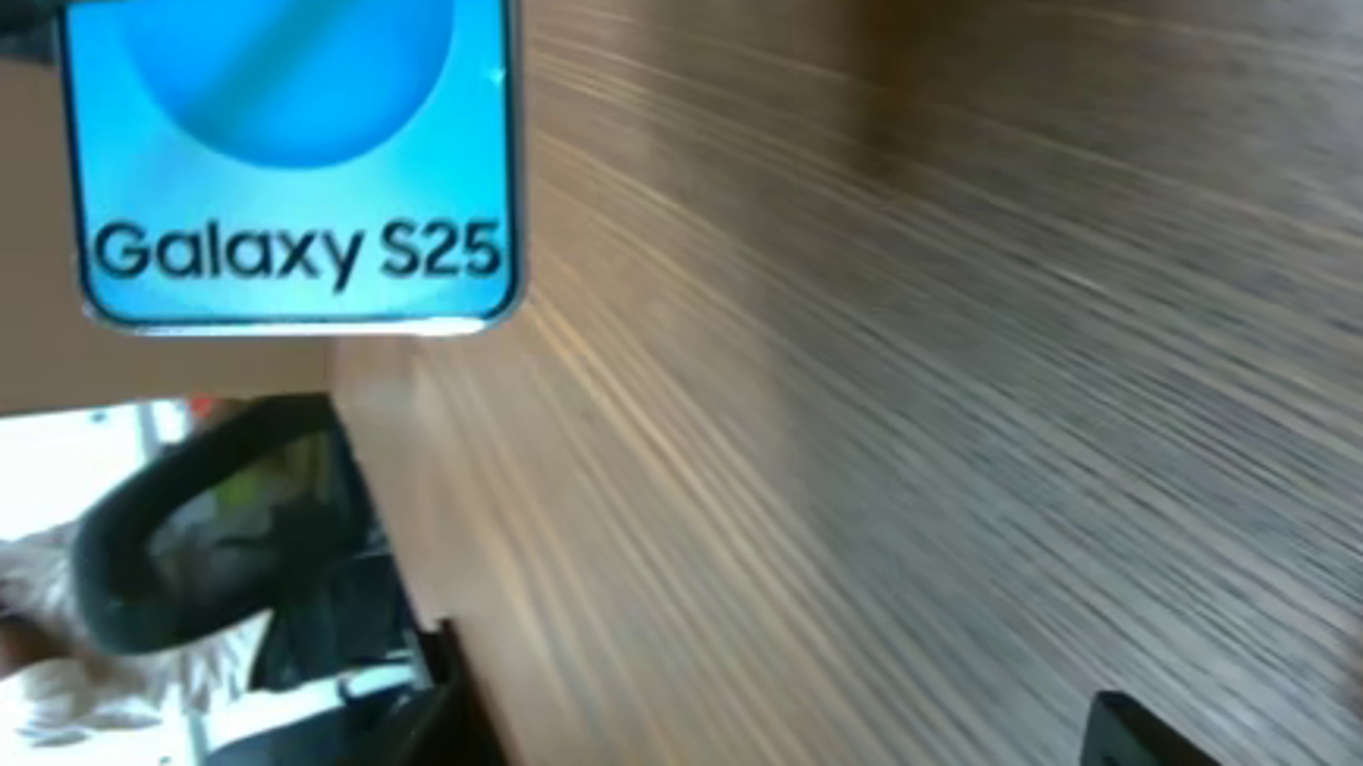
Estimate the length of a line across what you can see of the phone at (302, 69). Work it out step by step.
Real span ~ 6.7 cm
Opposite edges: (64, 75), (516, 65)
Apparent span = sqrt((516 - 64)**2 + (75 - 65)**2) = 452 px
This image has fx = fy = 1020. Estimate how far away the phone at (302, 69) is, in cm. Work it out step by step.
Depth = focal length * real span / apparent span = 1020 * 6.7 / 452 = 15.1 cm
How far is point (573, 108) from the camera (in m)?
0.262
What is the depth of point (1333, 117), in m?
0.091
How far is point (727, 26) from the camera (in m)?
0.187
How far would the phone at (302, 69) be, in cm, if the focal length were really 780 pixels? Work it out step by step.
Depth = focal length * real span / apparent span = 780 * 6.7 / 452 = 11.6 cm
